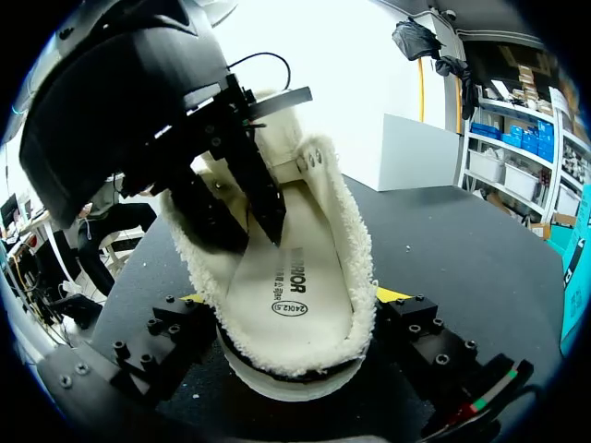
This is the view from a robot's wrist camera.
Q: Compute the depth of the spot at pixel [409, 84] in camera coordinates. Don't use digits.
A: one thousand three hundred fifty-five millimetres
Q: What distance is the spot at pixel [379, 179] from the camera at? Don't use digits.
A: three hundred twenty millimetres
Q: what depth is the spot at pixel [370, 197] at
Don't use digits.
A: three hundred one millimetres
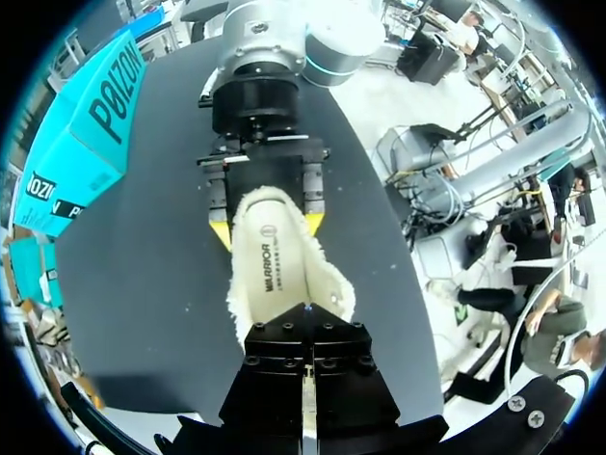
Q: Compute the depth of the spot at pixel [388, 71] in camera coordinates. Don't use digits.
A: one thousand four hundred twenty-four millimetres
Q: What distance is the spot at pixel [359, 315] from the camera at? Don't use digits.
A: two hundred thirty-eight millimetres
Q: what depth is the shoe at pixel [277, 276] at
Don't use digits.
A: two hundred eleven millimetres
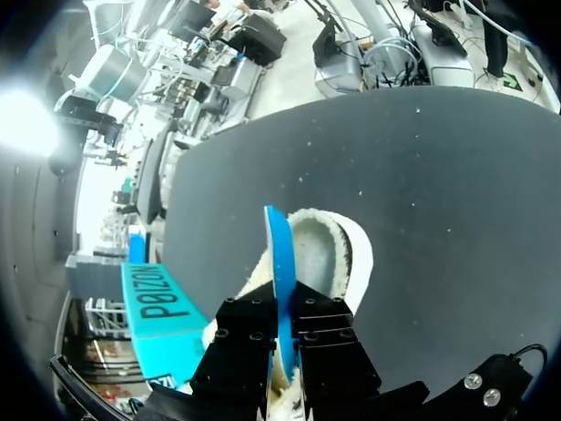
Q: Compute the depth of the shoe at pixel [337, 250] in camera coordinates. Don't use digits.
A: one hundred twenty-two millimetres
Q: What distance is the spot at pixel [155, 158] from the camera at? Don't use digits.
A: one thousand one hundred twenty-nine millimetres
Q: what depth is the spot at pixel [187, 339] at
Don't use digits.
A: two hundred fifty-eight millimetres
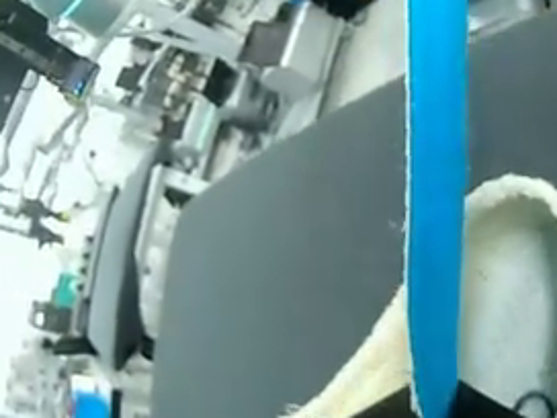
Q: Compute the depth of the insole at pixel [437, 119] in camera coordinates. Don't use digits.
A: seventy-six millimetres
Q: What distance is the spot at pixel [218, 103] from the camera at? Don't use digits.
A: two thousand four hundred eighty-three millimetres
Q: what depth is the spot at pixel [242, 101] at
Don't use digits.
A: two thousand three hundred thirty-seven millimetres
